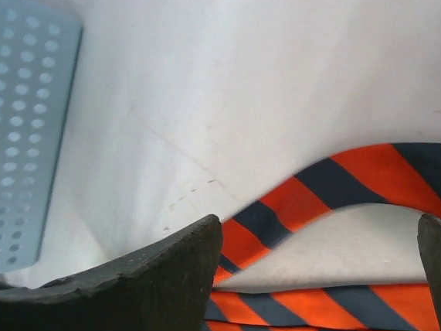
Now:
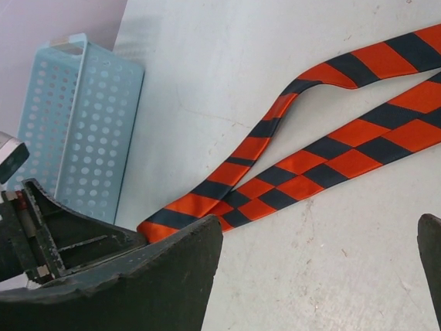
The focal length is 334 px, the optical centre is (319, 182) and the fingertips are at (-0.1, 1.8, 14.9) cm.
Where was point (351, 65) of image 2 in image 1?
out of view
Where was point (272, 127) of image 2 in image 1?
[278, 236]
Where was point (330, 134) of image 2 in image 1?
[379, 288]
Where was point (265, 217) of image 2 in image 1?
out of view
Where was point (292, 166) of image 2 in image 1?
[304, 311]
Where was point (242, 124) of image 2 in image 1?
[223, 187]
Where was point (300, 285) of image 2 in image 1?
out of view
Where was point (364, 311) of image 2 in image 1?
out of view
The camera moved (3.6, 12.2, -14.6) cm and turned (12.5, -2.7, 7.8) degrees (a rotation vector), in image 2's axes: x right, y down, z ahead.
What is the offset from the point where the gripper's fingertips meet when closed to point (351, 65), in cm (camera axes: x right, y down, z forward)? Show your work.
In image 1: out of view, so can't triangulate
Depth by eye ≈ 28.2 cm
Right of the camera = (x − centre x) × depth ÷ focal length = (351 − 319) × 28.2 ÷ 334 = 2.7 cm
Down from the camera = (y − centre y) × depth ÷ focal length = (65 − 182) × 28.2 ÷ 334 = -9.9 cm
From the fingertips = (right, down, depth) − fingertips = (2.7, -9.9, 28.2) − (-0.1, 1.8, 14.9) = (2.8, -11.7, 13.3) cm
Would the fingertips close on that exact spot? no
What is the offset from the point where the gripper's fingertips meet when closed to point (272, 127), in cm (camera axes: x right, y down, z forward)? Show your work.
In image 1: (278, 236)
Lens distortion: small
With the camera's turn undone = (278, 236) rotated by (-12.5, 2.7, -7.8) degrees = (305, 319)
Shift in y = 319 − 127 = 192 px
Pixels from centre = 319 − 182 = 137 px
Depth = (focal length × move down − pixels from centre × move ahead) ÷ shift = (334 × 12.2 − 137 × (-14.6)) ÷ 192 = (4074.8 − (-2000.2)) ÷ 192 = 6075 ÷ 192 = 31.6 cm
Right of the camera = (x − centre x) × depth ÷ focal length = (272 − 319) × 31.6 ÷ 334 = -4.4 cm
Down from the camera = (y − centre y) × depth ÷ focal length = (127 − 182) × 31.6 ÷ 334 = -5.2 cm
From the fingertips = (right, down, depth) − fingertips = (-4.4, -5.2, 31.6) − (-0.1, 1.8, 14.9) = (-4.3, -7.0, 16.7) cm
Would the fingertips close on that exact spot? no
